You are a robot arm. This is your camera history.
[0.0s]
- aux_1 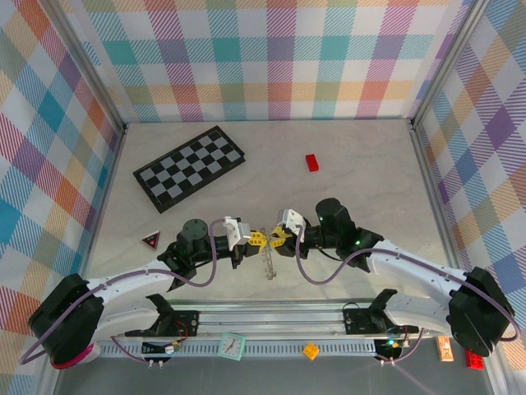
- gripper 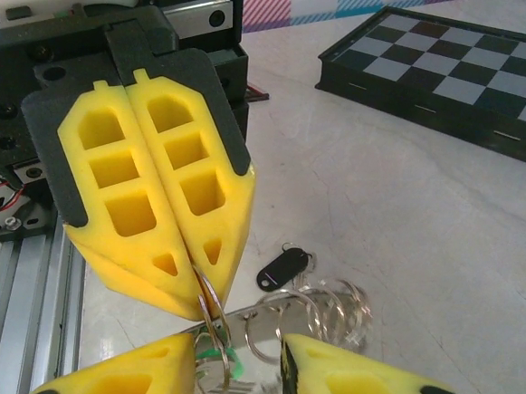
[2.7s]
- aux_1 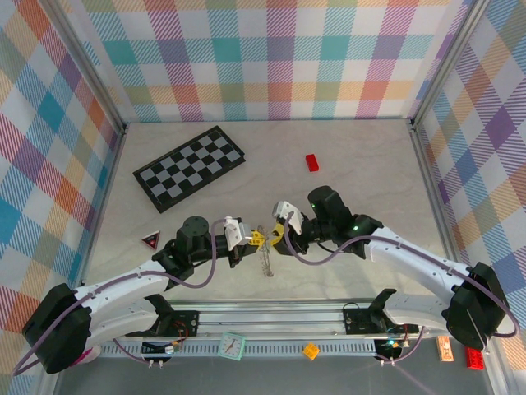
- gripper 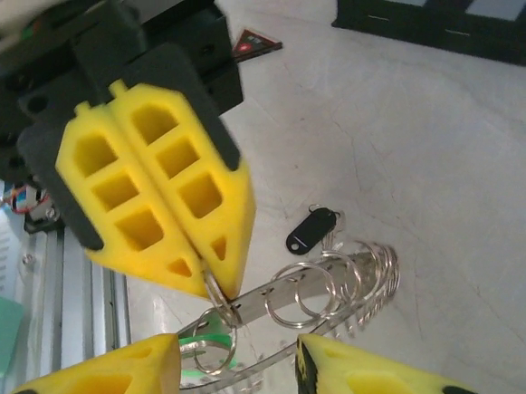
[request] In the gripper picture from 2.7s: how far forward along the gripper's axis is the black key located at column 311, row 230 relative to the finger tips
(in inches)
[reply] 7.5 inches.
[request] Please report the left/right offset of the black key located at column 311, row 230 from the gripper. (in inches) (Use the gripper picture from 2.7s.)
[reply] Right: 2.4 inches.
